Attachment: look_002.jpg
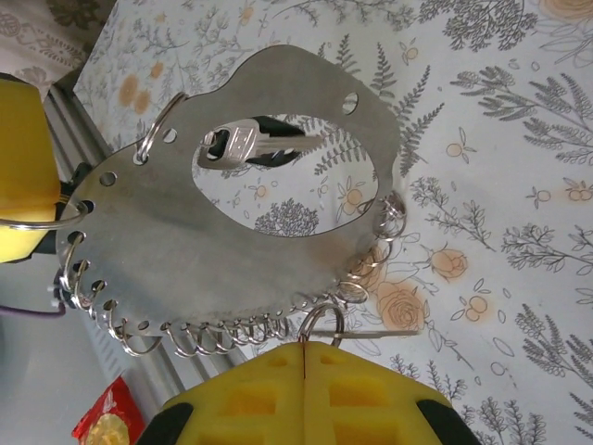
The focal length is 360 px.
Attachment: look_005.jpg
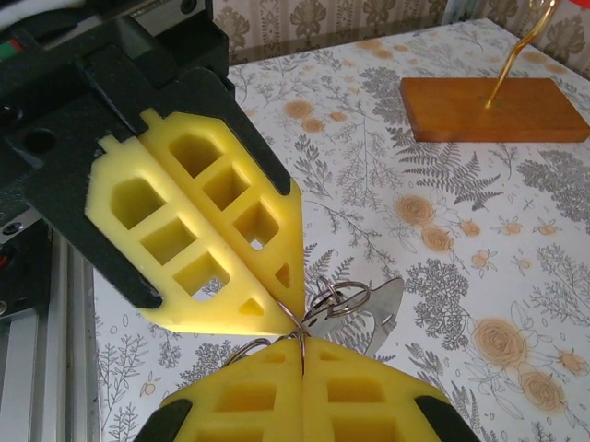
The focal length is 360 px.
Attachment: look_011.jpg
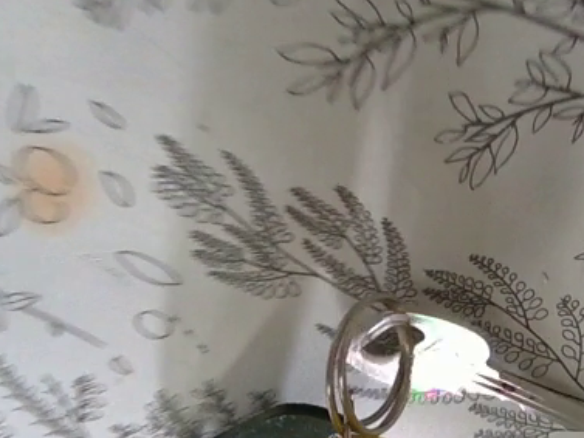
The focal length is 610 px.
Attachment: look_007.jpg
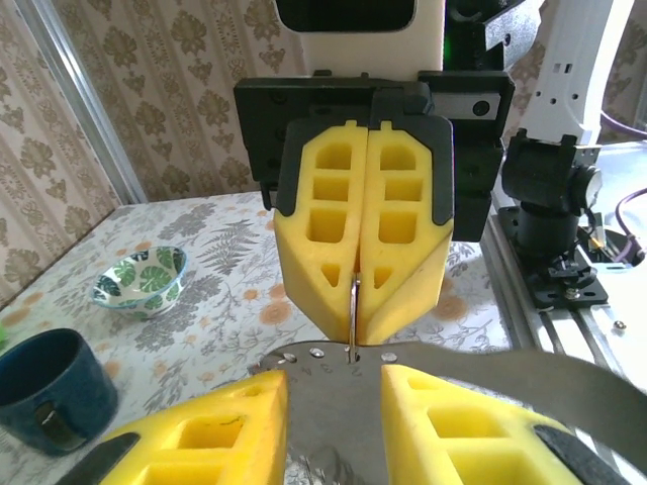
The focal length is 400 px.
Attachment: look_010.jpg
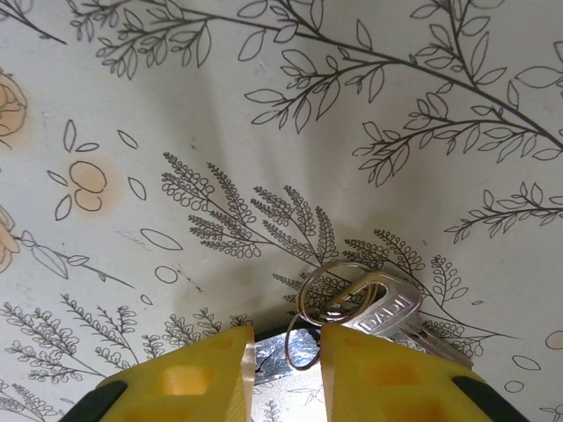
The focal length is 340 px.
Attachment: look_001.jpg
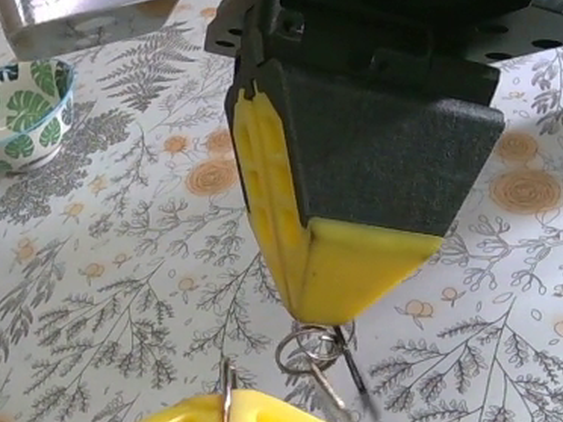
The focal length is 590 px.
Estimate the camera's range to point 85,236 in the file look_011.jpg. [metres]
about 0.106m
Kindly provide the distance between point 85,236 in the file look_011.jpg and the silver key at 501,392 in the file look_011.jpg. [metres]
about 0.080m
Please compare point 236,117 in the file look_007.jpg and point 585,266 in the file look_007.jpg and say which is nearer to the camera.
point 585,266 in the file look_007.jpg
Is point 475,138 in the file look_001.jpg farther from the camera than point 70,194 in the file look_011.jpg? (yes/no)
yes
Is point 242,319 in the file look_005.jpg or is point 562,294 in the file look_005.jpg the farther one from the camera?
point 562,294 in the file look_005.jpg
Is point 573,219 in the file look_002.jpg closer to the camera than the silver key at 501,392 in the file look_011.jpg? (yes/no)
no
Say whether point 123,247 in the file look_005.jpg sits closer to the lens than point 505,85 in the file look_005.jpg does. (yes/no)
yes
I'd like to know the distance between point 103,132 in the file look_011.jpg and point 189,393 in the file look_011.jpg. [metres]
about 0.051m
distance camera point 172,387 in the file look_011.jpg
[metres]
about 0.116m
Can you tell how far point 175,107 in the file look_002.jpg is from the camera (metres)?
about 0.106m
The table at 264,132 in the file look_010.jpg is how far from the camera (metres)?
about 0.076m
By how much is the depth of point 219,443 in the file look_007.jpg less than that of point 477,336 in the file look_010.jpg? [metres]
0.030m
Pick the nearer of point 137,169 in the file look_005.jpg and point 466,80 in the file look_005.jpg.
point 137,169 in the file look_005.jpg
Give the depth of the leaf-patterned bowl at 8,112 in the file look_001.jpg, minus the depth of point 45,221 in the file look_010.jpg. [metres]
0.408m
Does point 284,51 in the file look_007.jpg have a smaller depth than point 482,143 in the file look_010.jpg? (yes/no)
no
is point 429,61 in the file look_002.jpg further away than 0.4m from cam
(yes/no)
no
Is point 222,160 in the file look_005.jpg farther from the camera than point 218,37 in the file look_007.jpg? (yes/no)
no
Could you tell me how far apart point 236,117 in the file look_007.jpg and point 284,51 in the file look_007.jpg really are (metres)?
about 0.160m
